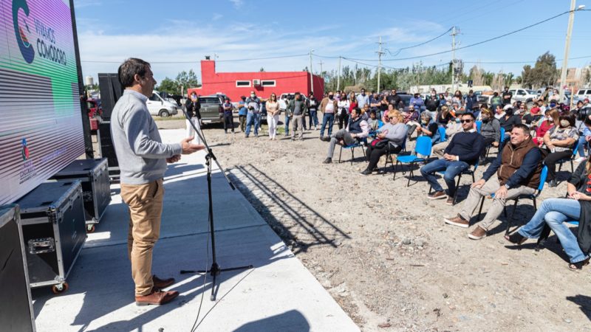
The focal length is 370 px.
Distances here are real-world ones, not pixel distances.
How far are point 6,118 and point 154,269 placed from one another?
1.96 m

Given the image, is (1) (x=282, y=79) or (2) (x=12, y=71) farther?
(1) (x=282, y=79)

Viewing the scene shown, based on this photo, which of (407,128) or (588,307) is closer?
(588,307)

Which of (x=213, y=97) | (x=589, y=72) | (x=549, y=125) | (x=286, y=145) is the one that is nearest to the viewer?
(x=549, y=125)

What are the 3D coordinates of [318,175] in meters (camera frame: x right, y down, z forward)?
(0.52, 0.23, 8.66)

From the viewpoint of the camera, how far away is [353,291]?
3.66 meters

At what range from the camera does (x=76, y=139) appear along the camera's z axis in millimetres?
5742

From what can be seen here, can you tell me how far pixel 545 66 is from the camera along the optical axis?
2482 inches

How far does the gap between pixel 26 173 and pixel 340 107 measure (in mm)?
12668

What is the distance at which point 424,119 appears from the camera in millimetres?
9750

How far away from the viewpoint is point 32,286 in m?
3.35

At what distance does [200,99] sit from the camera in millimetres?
19125

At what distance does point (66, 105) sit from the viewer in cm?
532

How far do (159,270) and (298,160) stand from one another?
6803 mm

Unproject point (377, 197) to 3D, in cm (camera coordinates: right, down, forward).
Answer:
(154, 59, 699)

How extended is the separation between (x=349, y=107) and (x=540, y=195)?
364 inches

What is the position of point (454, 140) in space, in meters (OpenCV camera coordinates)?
(2.86, -0.46, 6.71)

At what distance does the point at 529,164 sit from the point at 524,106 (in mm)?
11112

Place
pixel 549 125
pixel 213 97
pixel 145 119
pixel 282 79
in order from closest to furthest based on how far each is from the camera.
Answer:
pixel 145 119 < pixel 549 125 < pixel 213 97 < pixel 282 79

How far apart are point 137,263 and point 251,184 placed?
483 cm

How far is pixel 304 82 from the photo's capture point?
139 feet

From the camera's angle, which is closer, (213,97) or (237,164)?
(237,164)

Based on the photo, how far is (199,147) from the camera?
10.3 ft
